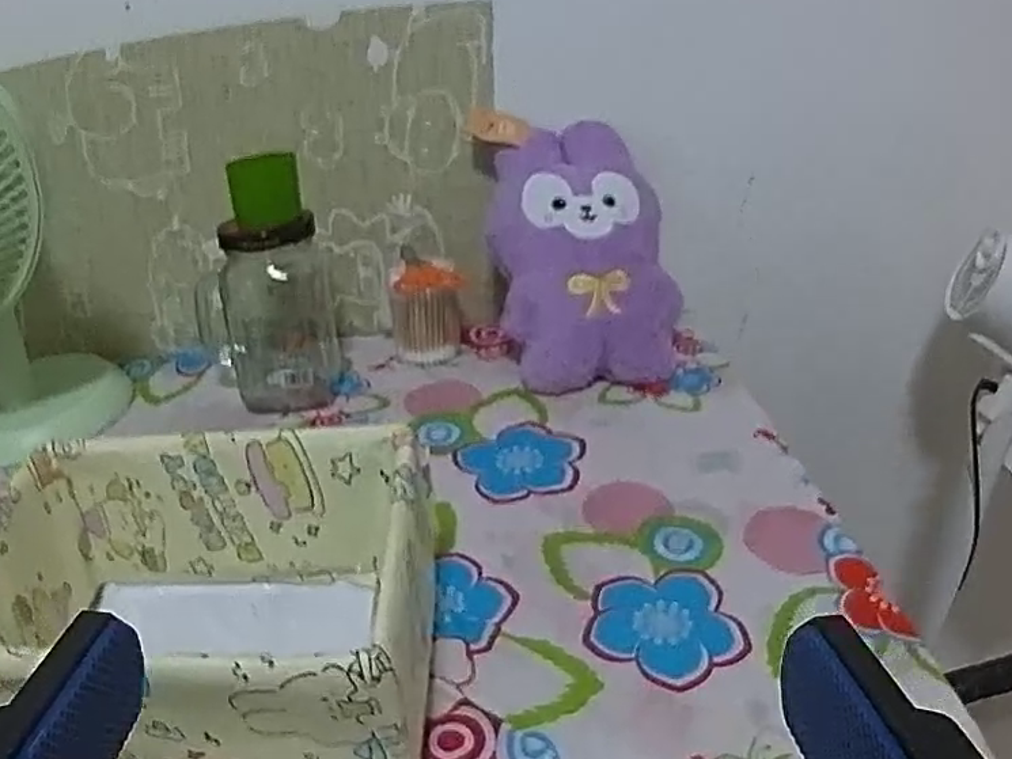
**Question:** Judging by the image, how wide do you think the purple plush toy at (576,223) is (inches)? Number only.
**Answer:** 4.7

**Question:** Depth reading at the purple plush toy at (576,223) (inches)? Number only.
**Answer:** 24.0

